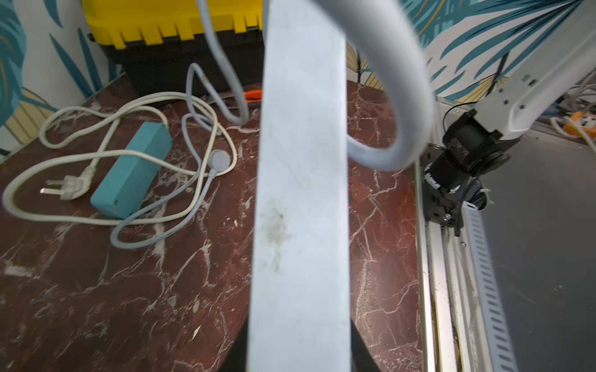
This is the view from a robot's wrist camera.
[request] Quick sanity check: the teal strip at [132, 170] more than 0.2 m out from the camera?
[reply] Yes.
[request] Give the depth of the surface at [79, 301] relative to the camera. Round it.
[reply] 0.26 m.
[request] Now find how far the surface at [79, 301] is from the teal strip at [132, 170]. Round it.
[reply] 0.17 m.
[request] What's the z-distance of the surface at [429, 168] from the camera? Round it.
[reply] 0.43 m.
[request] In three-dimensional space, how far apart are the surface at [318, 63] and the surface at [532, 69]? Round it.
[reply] 0.36 m.
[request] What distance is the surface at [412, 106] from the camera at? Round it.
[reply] 0.05 m.
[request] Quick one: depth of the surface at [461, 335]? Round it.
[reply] 0.30 m.
